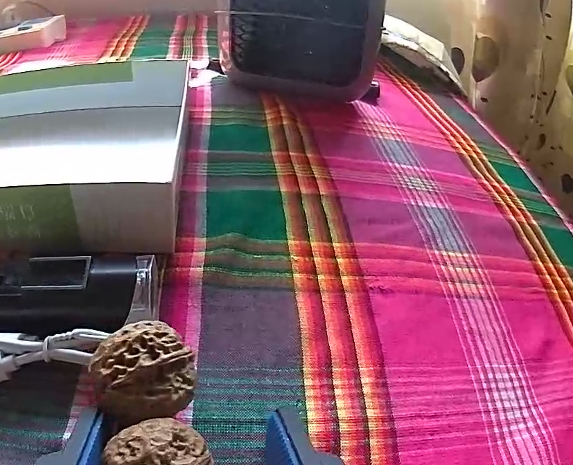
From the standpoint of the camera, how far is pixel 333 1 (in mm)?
261

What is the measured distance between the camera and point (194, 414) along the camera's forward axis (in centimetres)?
12.0

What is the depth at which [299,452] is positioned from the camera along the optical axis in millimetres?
89

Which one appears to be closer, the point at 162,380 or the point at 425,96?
the point at 162,380

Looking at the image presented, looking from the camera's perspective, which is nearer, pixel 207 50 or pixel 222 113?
pixel 222 113

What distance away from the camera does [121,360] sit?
4.11 inches

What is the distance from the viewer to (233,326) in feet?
0.488

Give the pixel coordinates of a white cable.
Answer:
[11,359]

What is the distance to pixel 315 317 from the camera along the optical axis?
0.158 m

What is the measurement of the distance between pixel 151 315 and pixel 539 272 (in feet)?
0.665

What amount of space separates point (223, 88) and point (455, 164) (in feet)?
0.579

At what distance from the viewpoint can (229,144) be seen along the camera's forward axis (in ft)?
0.807

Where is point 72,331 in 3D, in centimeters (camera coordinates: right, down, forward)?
(-6.6, 3.0, 11.7)

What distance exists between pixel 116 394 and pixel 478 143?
327mm

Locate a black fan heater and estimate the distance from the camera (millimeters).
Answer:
(302, 13), 269 millimeters

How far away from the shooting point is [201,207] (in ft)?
0.645

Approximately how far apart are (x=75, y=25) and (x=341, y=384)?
0.565m

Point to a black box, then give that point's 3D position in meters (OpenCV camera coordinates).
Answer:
[63, 293], at (-0.071, 0.018, 0.123)

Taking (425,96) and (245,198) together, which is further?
(425,96)

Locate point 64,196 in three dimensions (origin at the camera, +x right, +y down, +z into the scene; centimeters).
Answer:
(-8.2, -1.6, 14.4)
